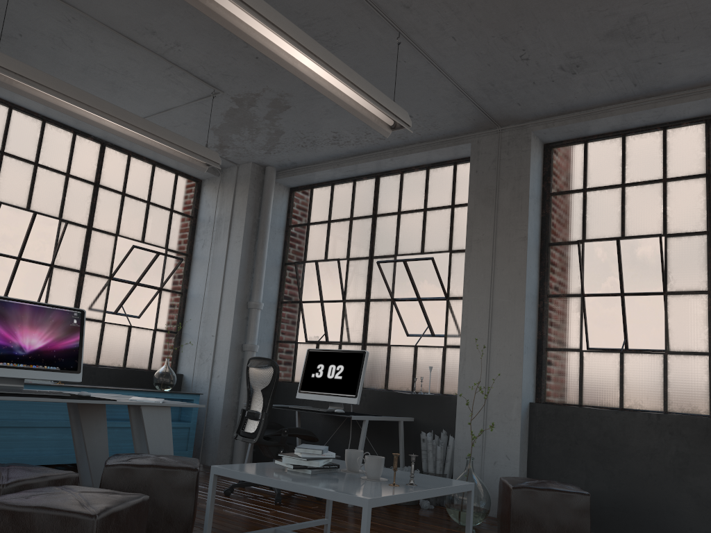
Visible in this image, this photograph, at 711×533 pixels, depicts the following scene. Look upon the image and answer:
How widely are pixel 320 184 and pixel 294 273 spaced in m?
1.05

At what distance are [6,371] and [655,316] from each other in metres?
4.50

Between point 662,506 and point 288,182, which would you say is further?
point 288,182

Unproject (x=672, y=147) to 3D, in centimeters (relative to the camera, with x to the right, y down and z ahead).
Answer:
(249, -107, 484)

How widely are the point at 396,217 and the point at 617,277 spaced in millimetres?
2289

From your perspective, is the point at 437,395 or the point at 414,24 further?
the point at 437,395

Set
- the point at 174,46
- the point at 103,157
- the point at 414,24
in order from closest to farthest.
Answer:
the point at 414,24, the point at 174,46, the point at 103,157

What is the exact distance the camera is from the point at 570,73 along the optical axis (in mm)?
4446

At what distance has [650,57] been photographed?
13.7 ft

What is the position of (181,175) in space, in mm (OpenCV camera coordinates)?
(-1992, -1234, 7051)

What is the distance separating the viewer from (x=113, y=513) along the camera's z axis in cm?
219

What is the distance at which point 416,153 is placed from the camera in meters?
5.91

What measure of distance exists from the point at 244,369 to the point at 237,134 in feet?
7.93

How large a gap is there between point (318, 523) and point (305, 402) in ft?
8.80

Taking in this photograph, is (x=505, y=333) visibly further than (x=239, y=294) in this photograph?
No

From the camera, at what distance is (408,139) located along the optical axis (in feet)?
19.2

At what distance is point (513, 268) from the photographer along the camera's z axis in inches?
201

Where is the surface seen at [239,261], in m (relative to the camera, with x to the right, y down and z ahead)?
(-1.24, -0.24, 6.60)

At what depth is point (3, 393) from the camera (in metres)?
3.43

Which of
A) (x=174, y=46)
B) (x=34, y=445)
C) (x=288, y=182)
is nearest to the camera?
(x=174, y=46)

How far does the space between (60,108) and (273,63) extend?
154cm

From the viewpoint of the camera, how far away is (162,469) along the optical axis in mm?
3111

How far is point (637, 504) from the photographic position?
4372 mm
